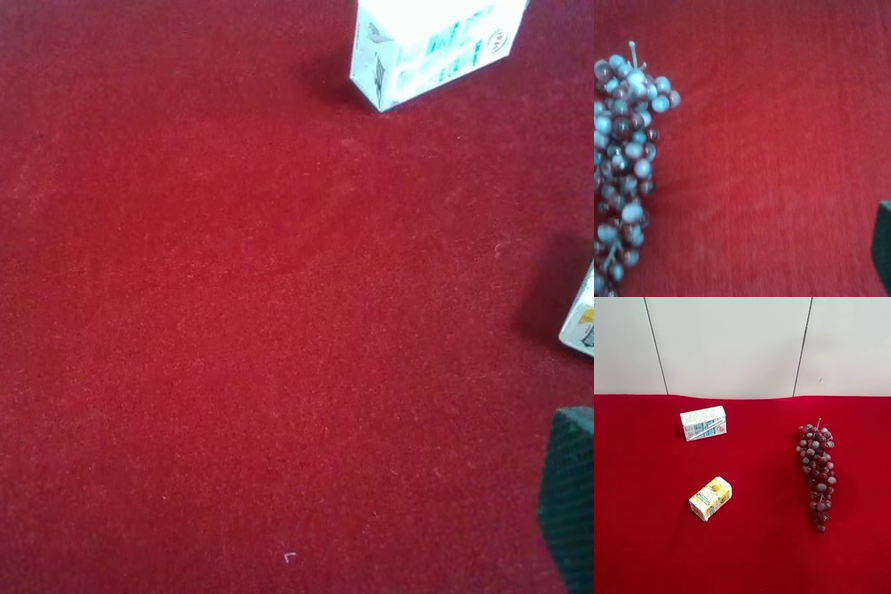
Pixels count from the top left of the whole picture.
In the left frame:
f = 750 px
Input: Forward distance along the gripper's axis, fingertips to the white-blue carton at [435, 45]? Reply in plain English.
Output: Along the gripper's pointing direction, the white-blue carton at [435, 45] lies ahead of the fingertips by 409mm.
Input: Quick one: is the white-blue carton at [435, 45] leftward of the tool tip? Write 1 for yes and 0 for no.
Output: 0
